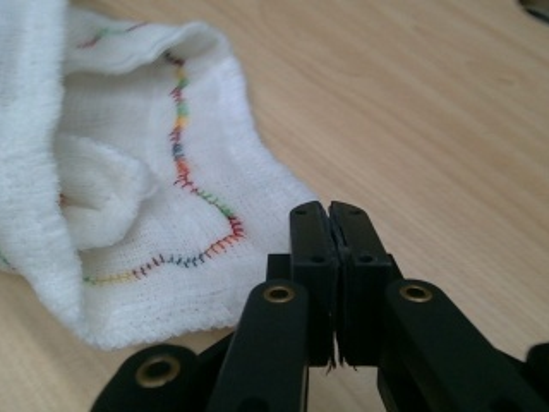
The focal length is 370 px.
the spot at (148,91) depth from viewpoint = 16.6 centimetres
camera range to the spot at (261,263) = 10.9 centimetres
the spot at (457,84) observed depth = 19.8 centimetres
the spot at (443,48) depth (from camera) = 21.3 centimetres
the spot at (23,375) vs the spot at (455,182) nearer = the spot at (23,375)
